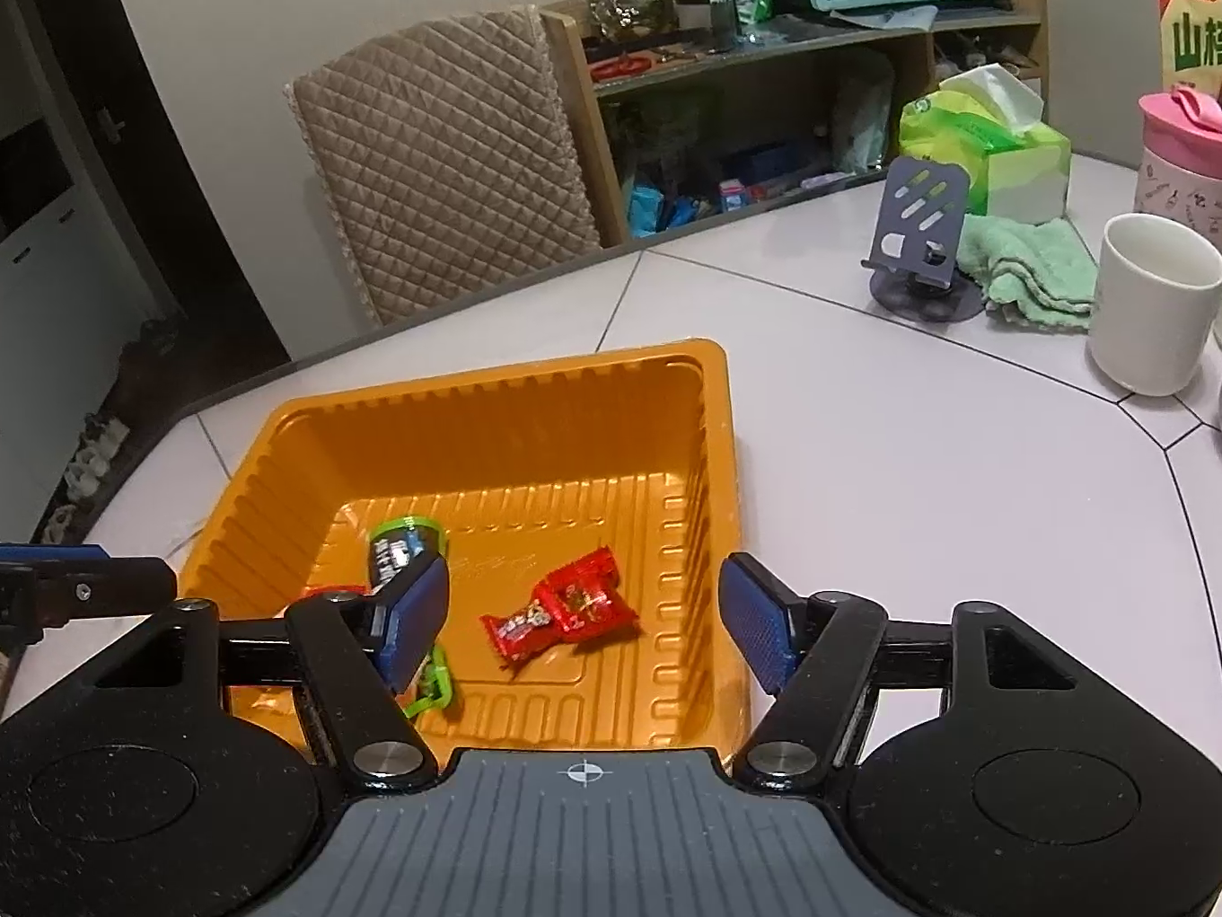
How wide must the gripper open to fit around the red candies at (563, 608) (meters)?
Roughly 0.034 meters
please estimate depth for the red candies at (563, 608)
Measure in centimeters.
Roughly 29.7 centimeters
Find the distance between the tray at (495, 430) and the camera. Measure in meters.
Roughly 0.370 meters
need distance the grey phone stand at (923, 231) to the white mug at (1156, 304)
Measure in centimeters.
Roughly 16.3 centimeters
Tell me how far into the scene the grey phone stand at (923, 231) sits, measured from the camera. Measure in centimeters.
Roughly 38.3 centimeters
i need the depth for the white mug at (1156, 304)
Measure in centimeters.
Roughly 25.9 centimeters
